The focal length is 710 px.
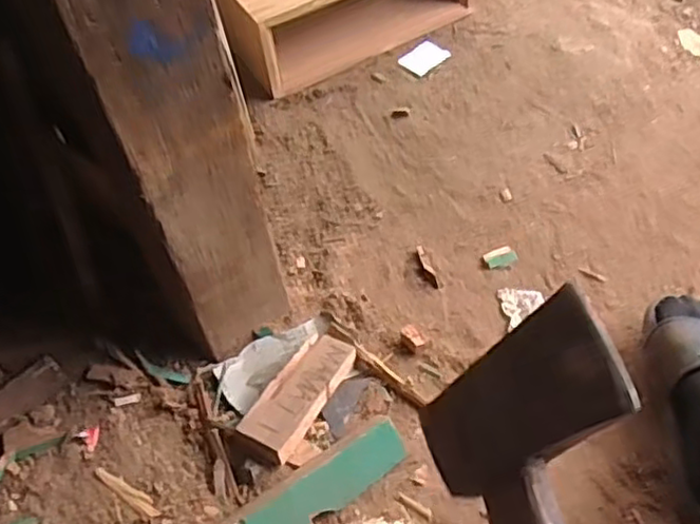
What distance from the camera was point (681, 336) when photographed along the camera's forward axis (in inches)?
29.48

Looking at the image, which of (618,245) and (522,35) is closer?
(618,245)

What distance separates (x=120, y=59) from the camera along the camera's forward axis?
20.97 inches

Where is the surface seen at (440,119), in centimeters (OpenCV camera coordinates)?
(14.4, -22.5, 111.2)

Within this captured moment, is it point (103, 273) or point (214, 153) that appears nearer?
point (214, 153)

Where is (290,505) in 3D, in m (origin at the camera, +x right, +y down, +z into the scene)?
(-0.060, 0.249, 0.718)

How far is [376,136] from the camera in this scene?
3.654 feet

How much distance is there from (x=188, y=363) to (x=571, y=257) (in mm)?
511

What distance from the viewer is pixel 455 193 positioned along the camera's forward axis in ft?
3.333

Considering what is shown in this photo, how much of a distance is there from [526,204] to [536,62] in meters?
0.312

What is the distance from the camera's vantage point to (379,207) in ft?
3.345

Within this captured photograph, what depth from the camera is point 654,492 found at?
71.0 centimetres

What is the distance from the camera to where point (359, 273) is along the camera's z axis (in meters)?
0.932

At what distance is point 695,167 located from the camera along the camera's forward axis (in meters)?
1.010

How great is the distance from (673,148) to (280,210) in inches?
23.34

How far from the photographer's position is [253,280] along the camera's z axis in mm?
792

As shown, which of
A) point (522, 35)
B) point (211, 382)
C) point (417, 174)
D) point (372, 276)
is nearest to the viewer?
point (211, 382)

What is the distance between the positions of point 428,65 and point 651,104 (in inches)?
14.47

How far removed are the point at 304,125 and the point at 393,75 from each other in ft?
0.603

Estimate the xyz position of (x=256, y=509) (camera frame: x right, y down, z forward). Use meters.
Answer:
(-0.094, 0.249, 0.709)

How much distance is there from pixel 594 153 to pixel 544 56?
230 mm

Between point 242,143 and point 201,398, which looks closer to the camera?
point 242,143

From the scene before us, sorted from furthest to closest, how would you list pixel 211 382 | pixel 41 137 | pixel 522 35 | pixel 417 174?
pixel 522 35
pixel 417 174
pixel 211 382
pixel 41 137
